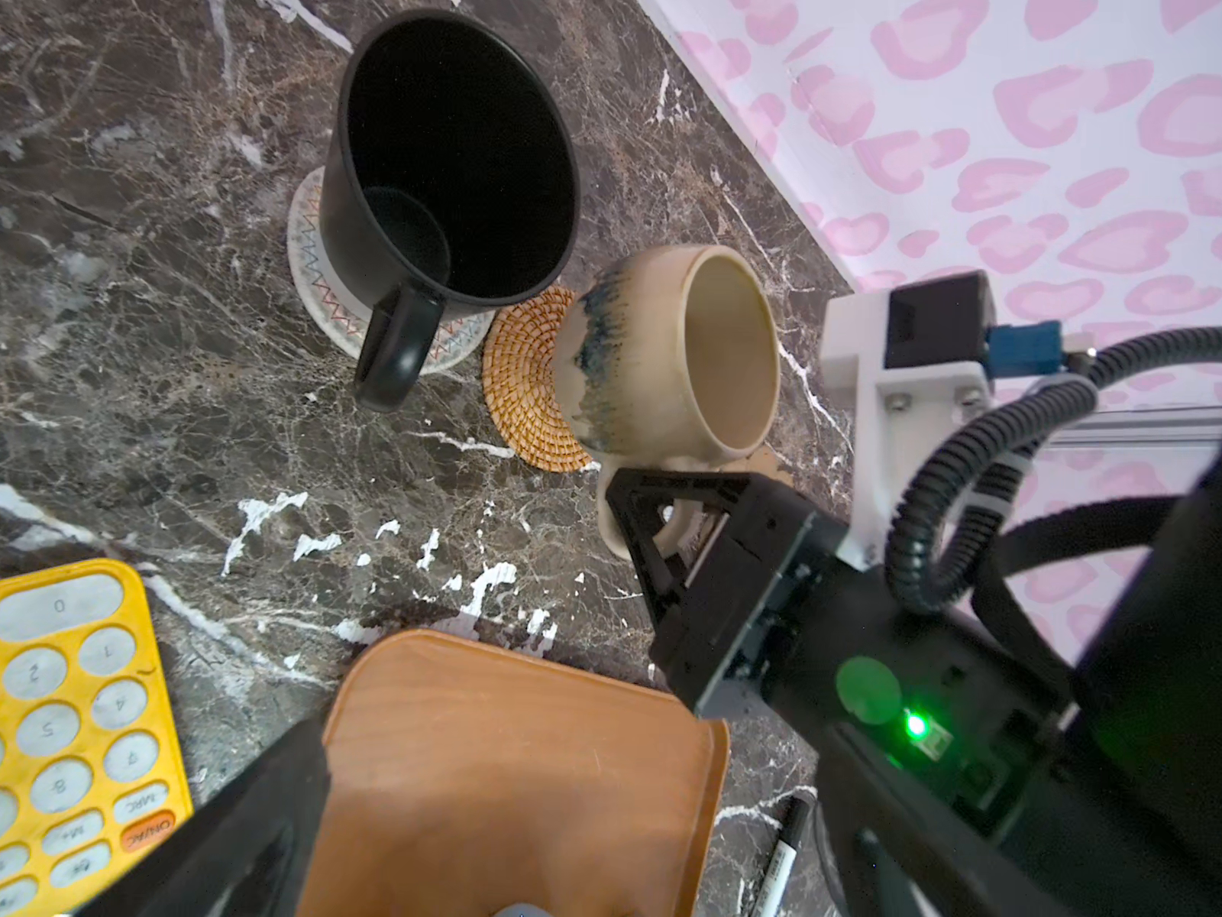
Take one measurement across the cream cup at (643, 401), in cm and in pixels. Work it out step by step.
True size ≈ 11.2 cm
Edges: (569, 427), (778, 357)
Size in the image = √((778 − 569)² + (427 − 357)²) = 220 px
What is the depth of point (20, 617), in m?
0.180
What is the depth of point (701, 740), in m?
0.397
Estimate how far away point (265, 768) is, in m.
0.080
